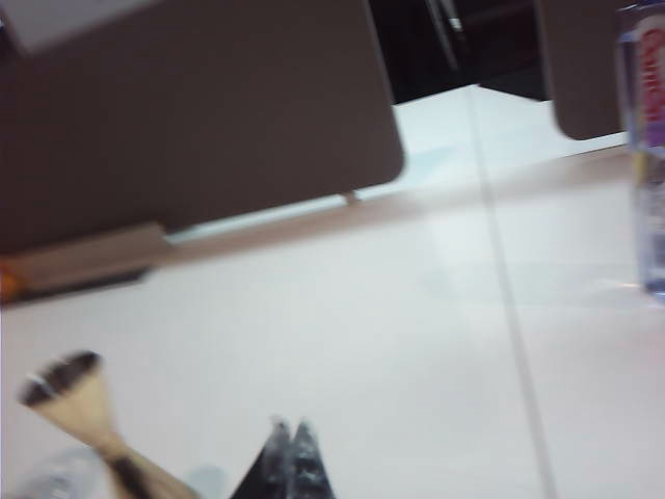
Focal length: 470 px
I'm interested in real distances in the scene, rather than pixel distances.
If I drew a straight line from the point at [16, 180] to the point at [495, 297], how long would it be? approx. 0.828 m
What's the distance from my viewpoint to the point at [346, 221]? approx. 0.687 m
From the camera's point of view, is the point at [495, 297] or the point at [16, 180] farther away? the point at [16, 180]
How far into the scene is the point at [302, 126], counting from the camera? approx. 0.682 m
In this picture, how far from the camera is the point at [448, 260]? approx. 0.498 m
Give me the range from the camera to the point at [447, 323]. approx. 0.404 m
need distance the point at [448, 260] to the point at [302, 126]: approx. 0.312 m
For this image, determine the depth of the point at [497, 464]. approx. 0.274 m
